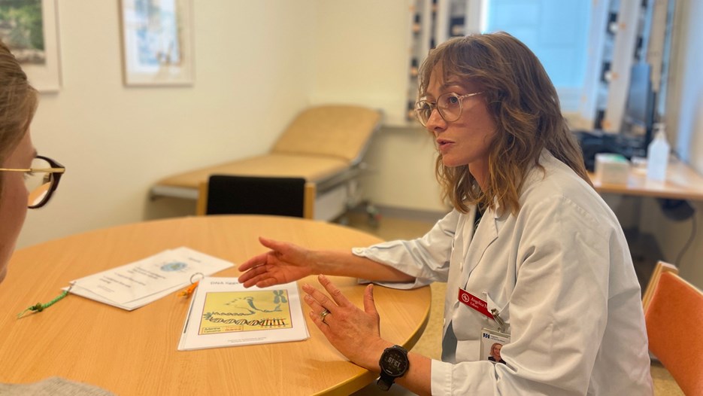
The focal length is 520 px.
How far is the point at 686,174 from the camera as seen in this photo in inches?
106

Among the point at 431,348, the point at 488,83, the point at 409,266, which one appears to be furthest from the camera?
the point at 431,348

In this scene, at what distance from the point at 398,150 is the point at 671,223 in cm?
207

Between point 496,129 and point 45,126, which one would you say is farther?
point 45,126

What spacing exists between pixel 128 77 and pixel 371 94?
2.23 metres

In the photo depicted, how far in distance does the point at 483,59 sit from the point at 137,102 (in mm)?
2197

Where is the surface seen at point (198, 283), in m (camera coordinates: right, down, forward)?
(-0.38, 0.21, 1.31)

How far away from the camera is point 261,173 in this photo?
3.15 meters

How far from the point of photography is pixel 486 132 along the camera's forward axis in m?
1.09

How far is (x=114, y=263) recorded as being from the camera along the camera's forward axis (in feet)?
4.77

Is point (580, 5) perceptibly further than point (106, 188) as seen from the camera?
Yes

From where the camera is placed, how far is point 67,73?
2.32 meters

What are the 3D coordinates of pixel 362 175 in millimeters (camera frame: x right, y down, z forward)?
(93, -203, 4625)

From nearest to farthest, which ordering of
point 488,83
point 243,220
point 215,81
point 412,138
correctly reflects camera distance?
1. point 488,83
2. point 243,220
3. point 215,81
4. point 412,138

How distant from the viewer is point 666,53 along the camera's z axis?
11.6ft

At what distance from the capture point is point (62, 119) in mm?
2316

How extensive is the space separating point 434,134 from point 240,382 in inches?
26.2

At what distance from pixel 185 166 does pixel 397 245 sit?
2.11m

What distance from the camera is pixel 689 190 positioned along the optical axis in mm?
2311

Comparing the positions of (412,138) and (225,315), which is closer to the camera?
(225,315)

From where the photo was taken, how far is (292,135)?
411cm

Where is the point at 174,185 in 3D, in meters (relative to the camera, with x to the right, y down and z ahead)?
(-0.96, -0.07, 2.84)

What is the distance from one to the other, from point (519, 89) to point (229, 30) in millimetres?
2776
